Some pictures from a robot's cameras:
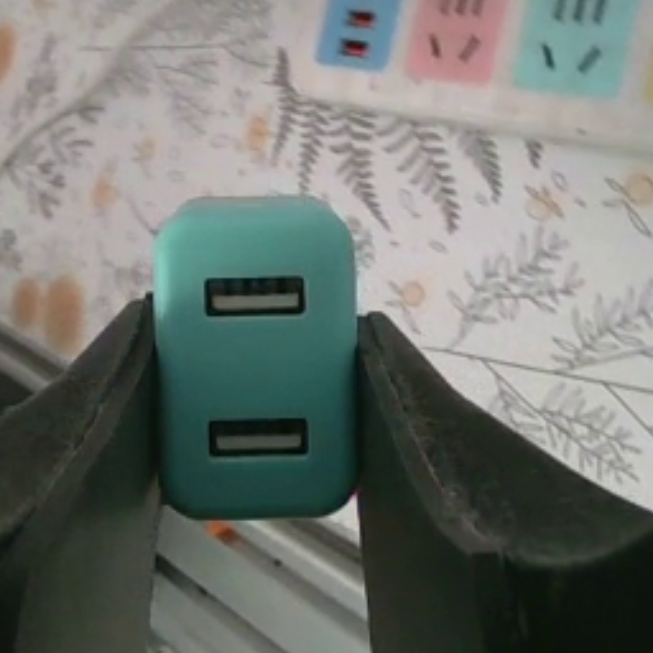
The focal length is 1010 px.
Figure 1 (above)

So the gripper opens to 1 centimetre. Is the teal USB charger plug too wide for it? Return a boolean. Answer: true
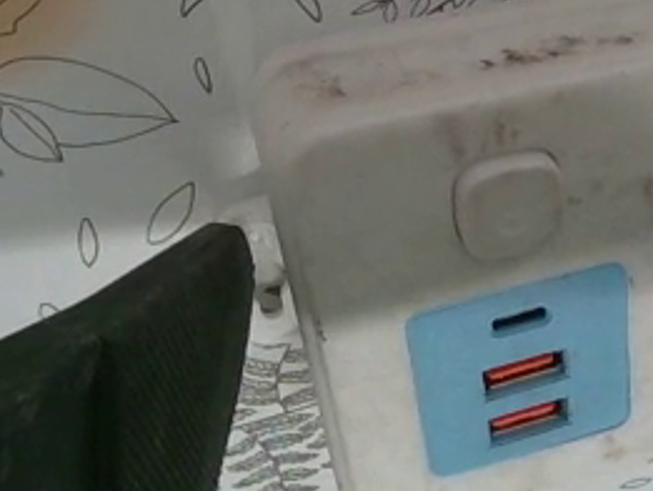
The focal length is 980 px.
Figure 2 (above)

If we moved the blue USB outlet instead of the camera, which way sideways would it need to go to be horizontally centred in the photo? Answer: left
